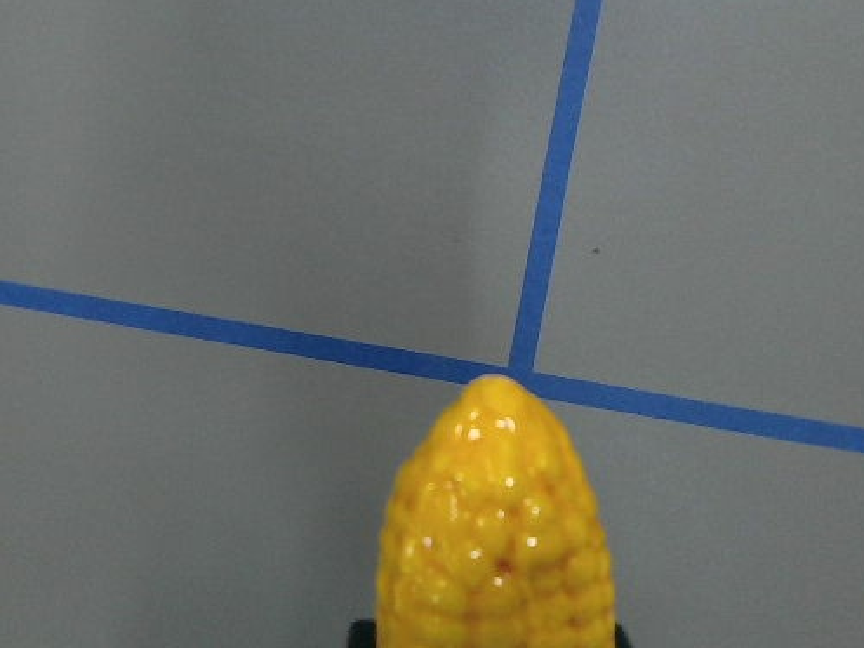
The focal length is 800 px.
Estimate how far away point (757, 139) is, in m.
0.314
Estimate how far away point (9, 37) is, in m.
0.322
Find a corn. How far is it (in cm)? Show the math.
Position in the image: (494, 553)
Edges: (386, 511), (597, 511)
Size in pixels = 597 - 386 = 211 px
Physical size ≈ 4.2 cm
Depth = focal length × physical size / size in pixels = 800 × 4.2 / 211 = 15.9 cm
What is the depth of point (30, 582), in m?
0.342
